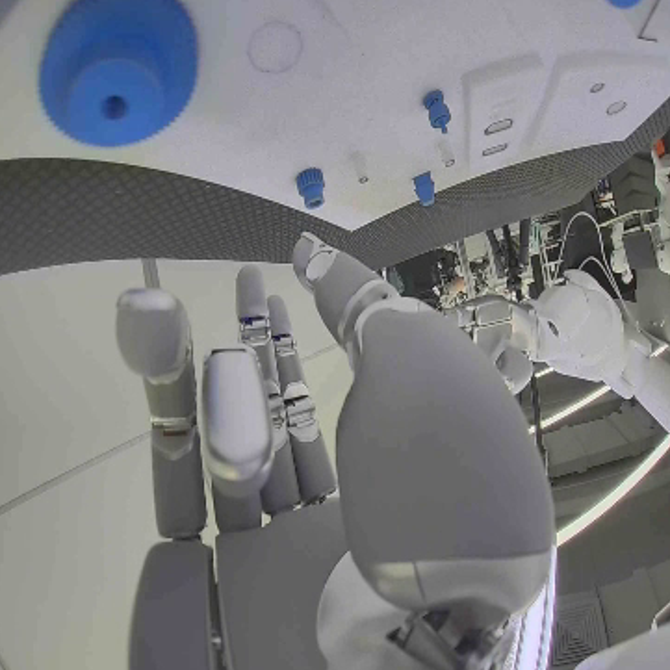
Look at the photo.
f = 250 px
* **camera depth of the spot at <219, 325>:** 87.4 centimeters
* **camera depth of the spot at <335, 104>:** 12.3 centimeters
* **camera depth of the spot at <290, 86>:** 10.2 centimeters
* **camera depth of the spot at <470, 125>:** 14.9 centimeters
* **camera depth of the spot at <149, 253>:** 21.1 centimeters
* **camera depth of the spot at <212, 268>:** 85.8 centimeters
